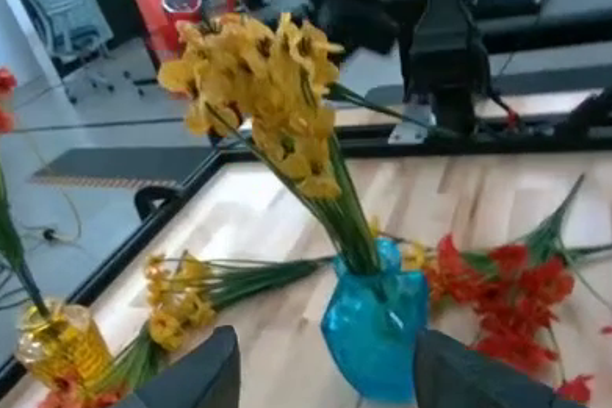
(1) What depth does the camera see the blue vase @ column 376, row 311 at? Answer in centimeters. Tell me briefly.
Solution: The blue vase @ column 376, row 311 sits 34.9cm from the camera.
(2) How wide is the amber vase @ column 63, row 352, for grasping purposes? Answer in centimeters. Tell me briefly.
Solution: The amber vase @ column 63, row 352 measures 7.9cm across.
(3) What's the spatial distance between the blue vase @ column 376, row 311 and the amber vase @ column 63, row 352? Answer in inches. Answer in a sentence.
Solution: A string stretched from the blue vase @ column 376, row 311 to the amber vase @ column 63, row 352 would measure 11.1in.
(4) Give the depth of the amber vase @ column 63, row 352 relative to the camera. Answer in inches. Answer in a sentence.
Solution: The range from the camera to the amber vase @ column 63, row 352 is 17.7in.
